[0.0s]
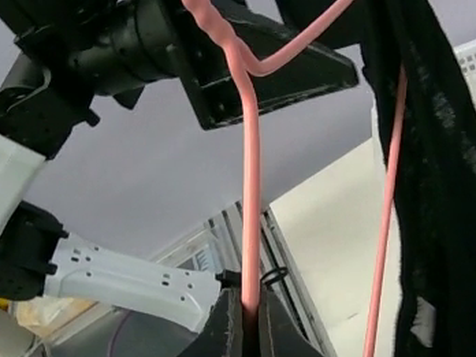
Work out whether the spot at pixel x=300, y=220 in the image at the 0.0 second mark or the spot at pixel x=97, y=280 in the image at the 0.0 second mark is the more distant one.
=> The spot at pixel x=300, y=220 in the image at the 0.0 second mark.
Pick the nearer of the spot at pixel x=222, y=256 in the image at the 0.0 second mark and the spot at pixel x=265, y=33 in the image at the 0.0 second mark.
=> The spot at pixel x=265, y=33 in the image at the 0.0 second mark.
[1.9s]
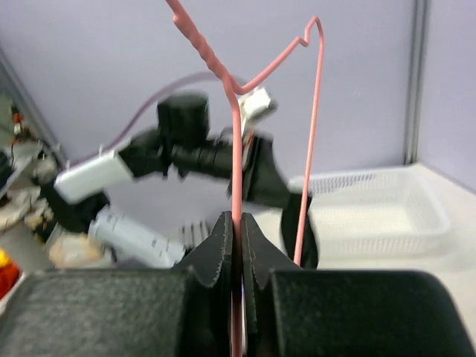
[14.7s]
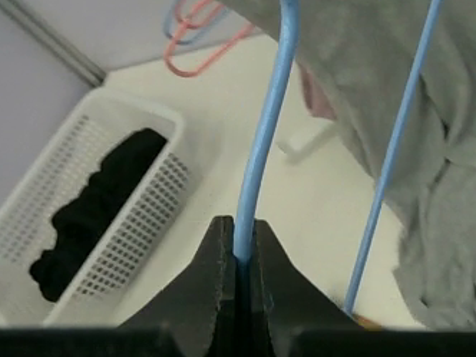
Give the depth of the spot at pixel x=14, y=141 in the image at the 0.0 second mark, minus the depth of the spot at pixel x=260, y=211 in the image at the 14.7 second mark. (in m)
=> -0.276 metres.
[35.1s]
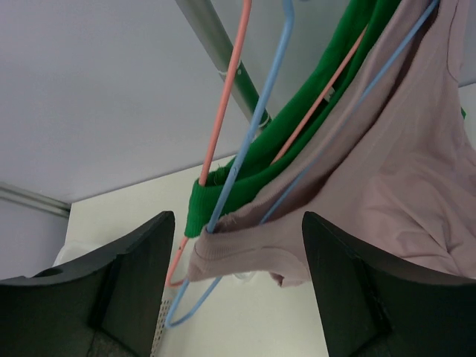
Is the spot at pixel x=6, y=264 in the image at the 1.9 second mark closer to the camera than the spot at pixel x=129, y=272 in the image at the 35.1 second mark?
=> No.
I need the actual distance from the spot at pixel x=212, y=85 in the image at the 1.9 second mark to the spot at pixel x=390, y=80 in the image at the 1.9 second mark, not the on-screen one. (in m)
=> 0.524 metres.
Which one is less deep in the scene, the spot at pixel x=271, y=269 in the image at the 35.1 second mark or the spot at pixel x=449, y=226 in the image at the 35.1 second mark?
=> The spot at pixel x=271, y=269 in the image at the 35.1 second mark.
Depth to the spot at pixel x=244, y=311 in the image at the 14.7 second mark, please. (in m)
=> 0.095 metres.
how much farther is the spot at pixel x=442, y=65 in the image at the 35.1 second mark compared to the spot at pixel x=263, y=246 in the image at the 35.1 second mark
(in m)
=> 0.038 metres.
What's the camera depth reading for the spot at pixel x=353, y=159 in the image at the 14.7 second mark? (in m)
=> 0.670 metres.
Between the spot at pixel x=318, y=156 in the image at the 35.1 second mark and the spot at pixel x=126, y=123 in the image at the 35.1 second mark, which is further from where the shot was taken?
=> The spot at pixel x=126, y=123 in the image at the 35.1 second mark.
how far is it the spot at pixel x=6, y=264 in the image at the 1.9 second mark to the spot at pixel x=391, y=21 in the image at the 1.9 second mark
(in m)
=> 1.443 metres.
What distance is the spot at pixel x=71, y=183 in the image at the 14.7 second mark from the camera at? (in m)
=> 0.894 metres.
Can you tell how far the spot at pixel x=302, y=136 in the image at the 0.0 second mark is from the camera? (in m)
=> 0.917 metres.
